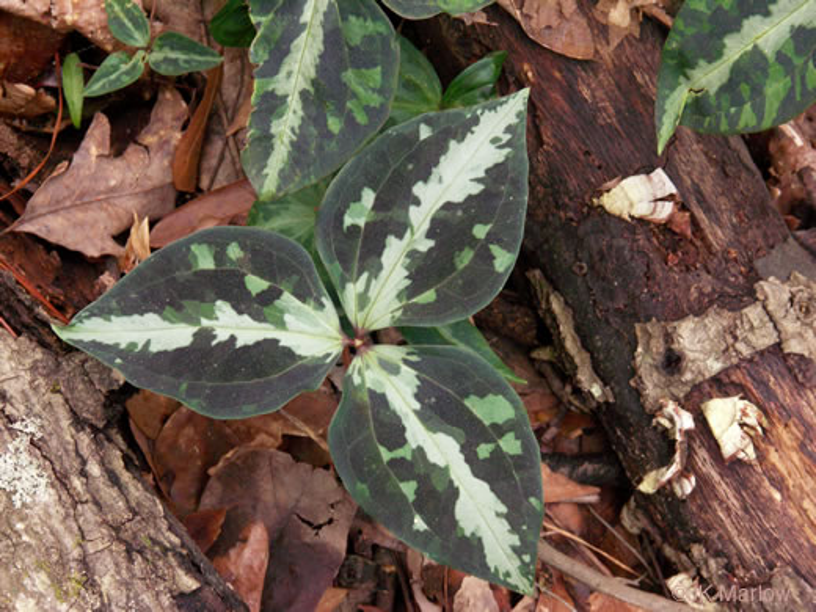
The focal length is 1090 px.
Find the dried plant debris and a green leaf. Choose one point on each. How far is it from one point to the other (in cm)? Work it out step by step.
Dried plant debris: at (109, 184), depth ≈ 33.6 cm
Green leaf: at (218, 322), depth ≈ 28.4 cm
Gap across the image ≈ 6.0 cm
Depth gap = 33.6 − 28.4 = 5.2 cm
Distance = √(gap across the image² + depth gap²) = √(6.0² + 5.2²) = 7.9 cm
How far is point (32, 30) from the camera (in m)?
0.325
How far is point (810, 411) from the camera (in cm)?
30.9
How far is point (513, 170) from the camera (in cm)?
28.1
